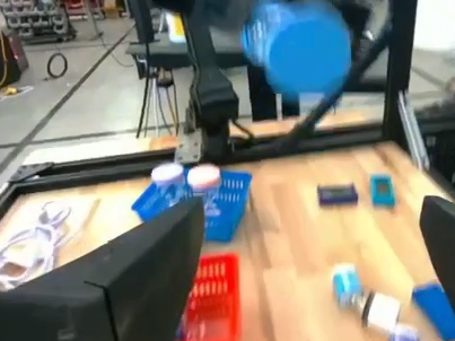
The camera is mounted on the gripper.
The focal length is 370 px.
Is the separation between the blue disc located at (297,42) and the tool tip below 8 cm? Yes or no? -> no
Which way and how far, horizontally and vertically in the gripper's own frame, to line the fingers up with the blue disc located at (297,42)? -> left by 0.3 cm; up by 4.2 cm
